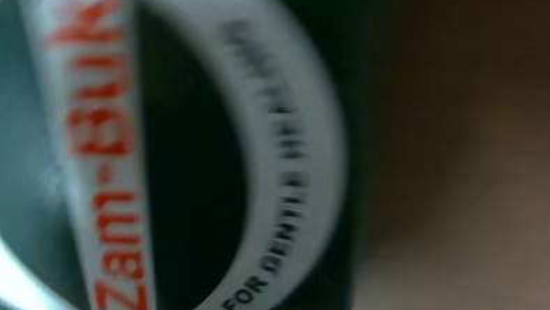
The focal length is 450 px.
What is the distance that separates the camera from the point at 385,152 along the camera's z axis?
0.263ft

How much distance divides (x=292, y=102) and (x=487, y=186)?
45 mm

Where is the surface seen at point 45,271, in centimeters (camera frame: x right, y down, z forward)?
(-3.5, 1.8, 6.4)

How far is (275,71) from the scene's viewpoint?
0.06 meters

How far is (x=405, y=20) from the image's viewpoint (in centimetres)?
7.1

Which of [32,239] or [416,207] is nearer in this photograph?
[32,239]

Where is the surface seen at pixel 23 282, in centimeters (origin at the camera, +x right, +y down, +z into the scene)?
(-3.9, 2.0, 6.5)

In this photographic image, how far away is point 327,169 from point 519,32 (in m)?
0.04

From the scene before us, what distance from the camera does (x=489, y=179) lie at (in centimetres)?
8.2

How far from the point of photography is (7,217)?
61 mm

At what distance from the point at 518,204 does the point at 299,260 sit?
0.04 metres

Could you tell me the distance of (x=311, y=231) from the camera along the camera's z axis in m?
0.06

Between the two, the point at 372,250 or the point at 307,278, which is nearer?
the point at 307,278

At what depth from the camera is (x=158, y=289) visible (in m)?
0.07

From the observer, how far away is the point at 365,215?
85mm

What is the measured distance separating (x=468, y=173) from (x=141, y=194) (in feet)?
0.18

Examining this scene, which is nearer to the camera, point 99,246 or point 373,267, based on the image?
point 99,246

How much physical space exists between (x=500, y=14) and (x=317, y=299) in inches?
1.95

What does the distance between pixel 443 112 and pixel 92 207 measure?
5.7 cm

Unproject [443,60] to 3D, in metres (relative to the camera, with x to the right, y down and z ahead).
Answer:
(0.026, -0.014, 0.074)

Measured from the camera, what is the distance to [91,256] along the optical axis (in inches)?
2.48
